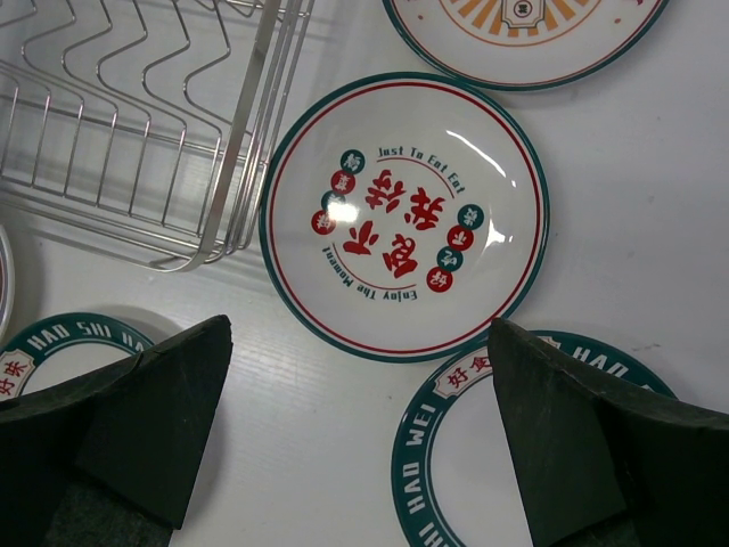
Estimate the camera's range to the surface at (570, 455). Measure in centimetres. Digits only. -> 8.6
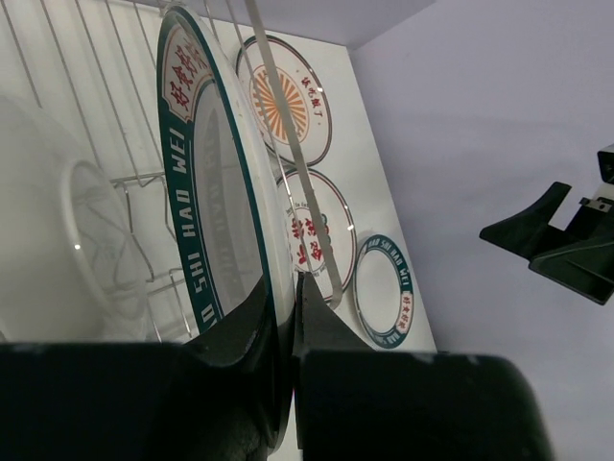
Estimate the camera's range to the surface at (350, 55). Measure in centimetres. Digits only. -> 79.8
